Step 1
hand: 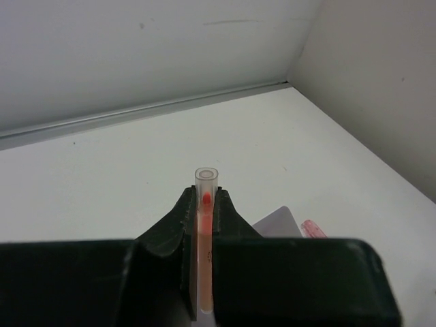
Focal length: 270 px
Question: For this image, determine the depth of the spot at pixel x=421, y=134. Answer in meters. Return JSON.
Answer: {"value_m": 0.614}

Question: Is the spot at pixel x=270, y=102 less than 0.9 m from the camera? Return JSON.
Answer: {"value": true}

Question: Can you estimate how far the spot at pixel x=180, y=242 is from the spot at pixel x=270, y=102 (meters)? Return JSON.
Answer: {"value_m": 0.628}

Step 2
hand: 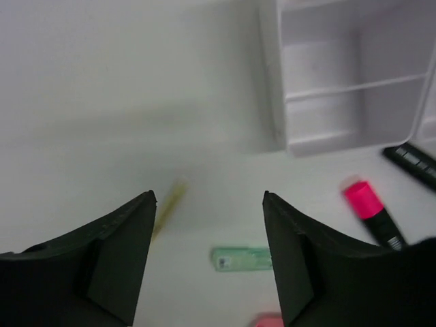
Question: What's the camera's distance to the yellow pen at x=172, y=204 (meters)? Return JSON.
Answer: {"value_m": 0.298}

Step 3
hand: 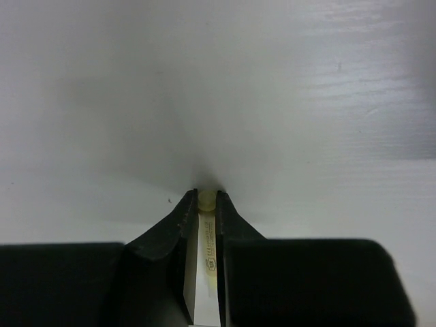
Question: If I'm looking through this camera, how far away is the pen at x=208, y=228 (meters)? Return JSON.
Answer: {"value_m": 0.158}

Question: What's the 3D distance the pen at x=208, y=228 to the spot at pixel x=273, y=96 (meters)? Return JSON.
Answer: {"value_m": 0.088}

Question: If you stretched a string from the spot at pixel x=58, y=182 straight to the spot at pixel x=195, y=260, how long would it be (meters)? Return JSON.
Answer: {"value_m": 0.096}

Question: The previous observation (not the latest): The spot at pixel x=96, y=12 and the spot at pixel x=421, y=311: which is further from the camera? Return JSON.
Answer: {"value": "spot at pixel x=96, y=12"}

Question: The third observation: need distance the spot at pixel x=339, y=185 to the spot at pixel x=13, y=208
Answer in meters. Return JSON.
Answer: {"value_m": 0.207}

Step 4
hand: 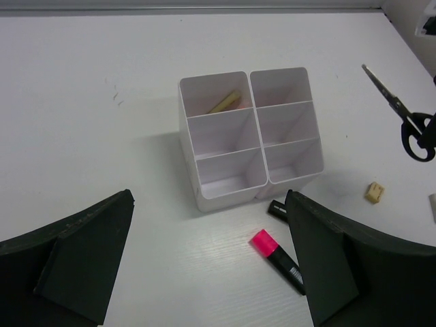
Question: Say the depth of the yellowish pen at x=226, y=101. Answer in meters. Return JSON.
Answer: {"value_m": 0.396}

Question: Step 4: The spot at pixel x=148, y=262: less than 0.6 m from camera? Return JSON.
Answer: {"value": true}

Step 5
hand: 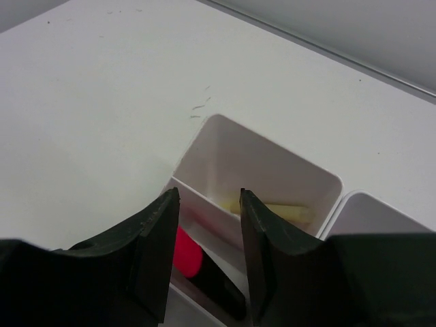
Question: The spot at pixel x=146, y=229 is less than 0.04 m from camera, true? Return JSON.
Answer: {"value": false}

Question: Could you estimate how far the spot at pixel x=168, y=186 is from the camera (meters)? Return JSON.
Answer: {"value_m": 0.173}

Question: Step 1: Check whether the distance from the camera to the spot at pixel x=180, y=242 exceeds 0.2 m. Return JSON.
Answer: {"value": false}

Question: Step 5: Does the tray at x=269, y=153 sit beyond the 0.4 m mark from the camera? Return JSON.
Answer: {"value": false}

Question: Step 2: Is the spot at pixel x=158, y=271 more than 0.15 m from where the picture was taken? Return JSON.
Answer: {"value": true}

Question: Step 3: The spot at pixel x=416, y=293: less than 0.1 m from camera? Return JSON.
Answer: {"value": false}

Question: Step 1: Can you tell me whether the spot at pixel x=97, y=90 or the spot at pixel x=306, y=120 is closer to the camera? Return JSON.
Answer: {"value": "spot at pixel x=97, y=90"}

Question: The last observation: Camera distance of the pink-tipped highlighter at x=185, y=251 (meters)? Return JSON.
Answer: {"value_m": 0.190}

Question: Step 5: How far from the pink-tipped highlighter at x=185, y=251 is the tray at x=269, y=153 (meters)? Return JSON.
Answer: {"value_m": 0.091}

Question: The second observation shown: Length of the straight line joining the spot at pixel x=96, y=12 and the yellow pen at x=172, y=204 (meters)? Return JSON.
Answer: {"value_m": 0.210}

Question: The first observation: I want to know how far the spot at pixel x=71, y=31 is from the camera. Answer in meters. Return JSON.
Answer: {"value_m": 0.378}

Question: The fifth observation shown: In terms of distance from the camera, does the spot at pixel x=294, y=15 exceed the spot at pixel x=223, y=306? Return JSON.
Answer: {"value": true}

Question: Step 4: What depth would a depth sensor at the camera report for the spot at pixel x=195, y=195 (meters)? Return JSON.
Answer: {"value_m": 0.399}

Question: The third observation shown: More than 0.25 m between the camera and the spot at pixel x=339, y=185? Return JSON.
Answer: {"value": false}

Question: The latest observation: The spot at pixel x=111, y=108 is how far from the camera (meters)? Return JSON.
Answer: {"value_m": 0.347}

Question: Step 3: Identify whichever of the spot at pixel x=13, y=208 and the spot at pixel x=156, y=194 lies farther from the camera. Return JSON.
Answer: {"value": "spot at pixel x=13, y=208"}

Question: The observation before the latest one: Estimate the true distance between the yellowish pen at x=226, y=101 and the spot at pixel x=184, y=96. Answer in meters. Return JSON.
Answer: {"value_m": 0.066}

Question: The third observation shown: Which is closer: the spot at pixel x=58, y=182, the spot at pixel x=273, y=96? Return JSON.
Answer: {"value": "spot at pixel x=273, y=96"}

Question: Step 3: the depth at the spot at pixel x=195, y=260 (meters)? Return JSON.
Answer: {"value_m": 0.127}

